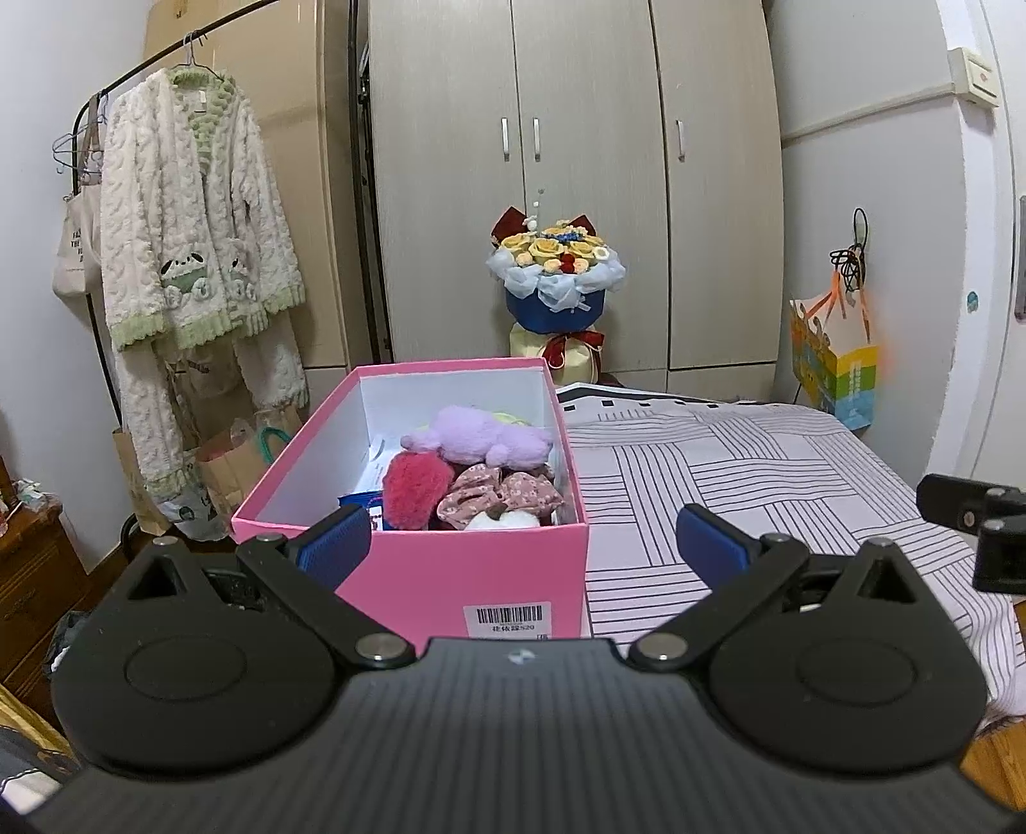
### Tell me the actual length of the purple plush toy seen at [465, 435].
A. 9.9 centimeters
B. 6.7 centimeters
A

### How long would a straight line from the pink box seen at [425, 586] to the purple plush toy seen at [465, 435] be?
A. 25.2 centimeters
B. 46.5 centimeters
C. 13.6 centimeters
C

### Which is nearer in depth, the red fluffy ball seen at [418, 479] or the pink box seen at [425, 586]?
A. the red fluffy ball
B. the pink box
B

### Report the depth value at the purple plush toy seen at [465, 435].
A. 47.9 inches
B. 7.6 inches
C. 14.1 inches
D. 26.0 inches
C

